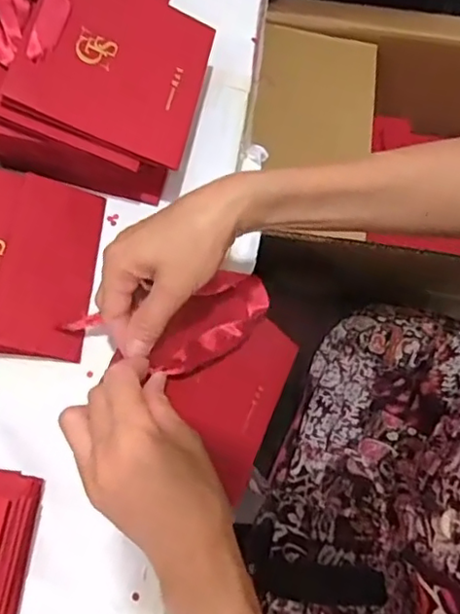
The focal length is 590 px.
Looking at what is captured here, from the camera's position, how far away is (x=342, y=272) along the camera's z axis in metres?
0.702

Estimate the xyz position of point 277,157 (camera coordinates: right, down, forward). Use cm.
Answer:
(6.2, -19.7, 77.5)

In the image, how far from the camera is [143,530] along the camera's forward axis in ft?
1.099

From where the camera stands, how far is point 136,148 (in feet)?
1.417

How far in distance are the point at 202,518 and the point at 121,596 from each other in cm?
13.1

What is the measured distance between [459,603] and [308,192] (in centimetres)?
22.8

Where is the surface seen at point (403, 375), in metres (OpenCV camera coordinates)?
(0.148, 0.057, 0.538)

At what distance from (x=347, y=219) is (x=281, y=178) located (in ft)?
0.182

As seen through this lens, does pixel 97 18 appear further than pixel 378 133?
No

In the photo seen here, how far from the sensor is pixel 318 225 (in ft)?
1.287

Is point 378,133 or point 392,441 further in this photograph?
point 378,133

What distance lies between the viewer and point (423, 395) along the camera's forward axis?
471 millimetres

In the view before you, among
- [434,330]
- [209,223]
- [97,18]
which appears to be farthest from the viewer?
[434,330]

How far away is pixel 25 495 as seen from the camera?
372mm

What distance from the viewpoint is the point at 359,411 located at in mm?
538

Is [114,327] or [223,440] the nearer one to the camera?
[114,327]

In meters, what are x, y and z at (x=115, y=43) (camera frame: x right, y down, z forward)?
(-0.089, -0.205, 0.440)

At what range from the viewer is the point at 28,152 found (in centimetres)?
44.9

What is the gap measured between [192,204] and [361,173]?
109 mm

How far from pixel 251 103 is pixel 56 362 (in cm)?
29.4

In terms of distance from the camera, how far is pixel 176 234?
1.189ft

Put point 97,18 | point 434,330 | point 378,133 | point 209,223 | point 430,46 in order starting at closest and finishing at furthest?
point 209,223 < point 97,18 < point 434,330 < point 430,46 < point 378,133

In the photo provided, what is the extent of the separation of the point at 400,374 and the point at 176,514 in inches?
11.20
